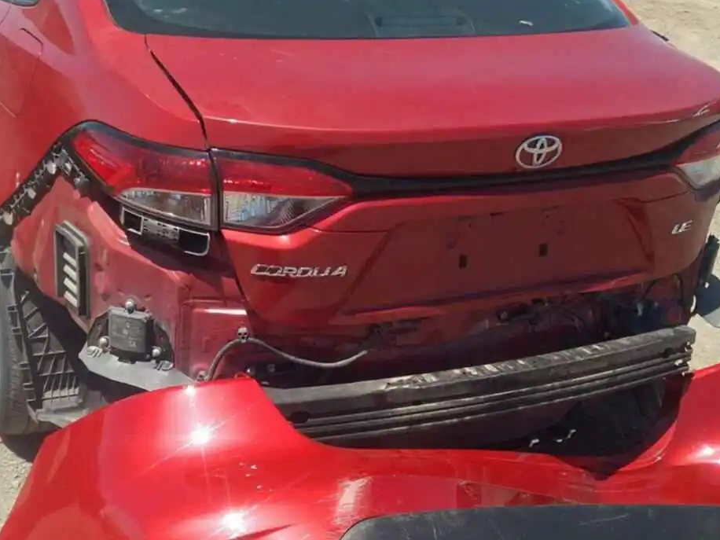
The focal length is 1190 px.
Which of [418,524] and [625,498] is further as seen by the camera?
[625,498]

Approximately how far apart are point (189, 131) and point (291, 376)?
2.02 feet

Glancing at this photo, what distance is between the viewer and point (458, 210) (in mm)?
2650

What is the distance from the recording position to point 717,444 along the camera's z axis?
331 centimetres

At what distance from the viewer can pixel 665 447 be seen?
3354 millimetres

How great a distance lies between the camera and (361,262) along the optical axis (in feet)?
8.47

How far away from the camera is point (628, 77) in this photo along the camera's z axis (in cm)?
301

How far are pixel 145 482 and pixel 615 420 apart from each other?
1.82 metres

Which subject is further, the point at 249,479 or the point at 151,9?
the point at 151,9

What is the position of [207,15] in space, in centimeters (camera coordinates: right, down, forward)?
(-38, -63, 297)

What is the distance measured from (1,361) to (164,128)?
1.10 meters

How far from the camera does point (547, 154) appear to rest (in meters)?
2.71

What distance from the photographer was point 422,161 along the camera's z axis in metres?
2.57

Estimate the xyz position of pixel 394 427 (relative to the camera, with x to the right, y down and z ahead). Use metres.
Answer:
(0.08, 0.36, 2.72)

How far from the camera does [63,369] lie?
3.15 metres

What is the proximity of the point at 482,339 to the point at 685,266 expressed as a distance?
620mm

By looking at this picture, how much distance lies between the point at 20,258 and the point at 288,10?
0.94 m

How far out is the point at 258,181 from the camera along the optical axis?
2485mm

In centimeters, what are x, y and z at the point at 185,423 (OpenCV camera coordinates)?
(-37, 33, 252)

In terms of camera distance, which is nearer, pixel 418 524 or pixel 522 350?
pixel 418 524

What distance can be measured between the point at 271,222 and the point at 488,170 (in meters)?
0.51
